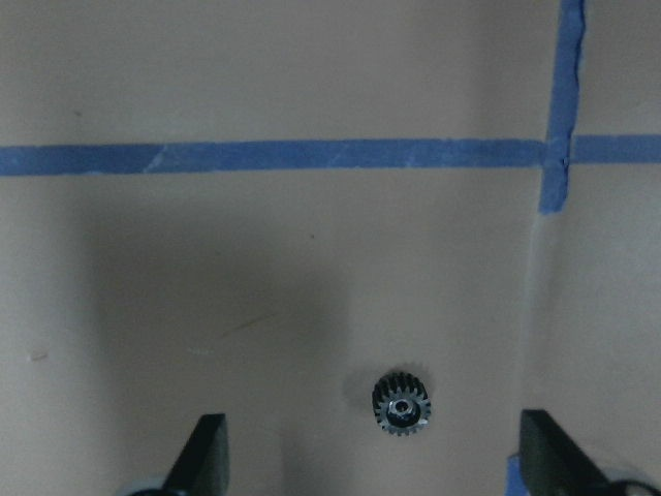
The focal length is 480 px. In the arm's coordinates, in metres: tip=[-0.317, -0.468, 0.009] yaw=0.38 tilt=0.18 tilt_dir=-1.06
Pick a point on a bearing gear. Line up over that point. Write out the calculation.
Bearing gear: pixel (400, 400)
Where the gripper would land: (364, 385)
Gap right in the image ≈ 0.013 m
Gap up in the image ≈ -0.005 m
Image right, in the arm's axes = (cos(yaw), sin(yaw)) = (cos(0.38), sin(0.38)) = (0.929, 0.371)
Image up, in the arm's axes = (-sin(yaw), cos(yaw)) = (-0.371, 0.929)
Move = gap right × image right + gap up × image up = 0.013 × (0.929, 0.371) + (-0.005) × (-0.371, 0.929) = (0.014, 0.000) m
Target = tip + move = (-0.317, -0.468) + (0.014, 0.000) = (-0.303, -0.468) m
Distance to move = √(0.014² + 0.000²) = 0.014 m
Already lined up (within 0.02 m)? 0.014 < 0.02, so yes
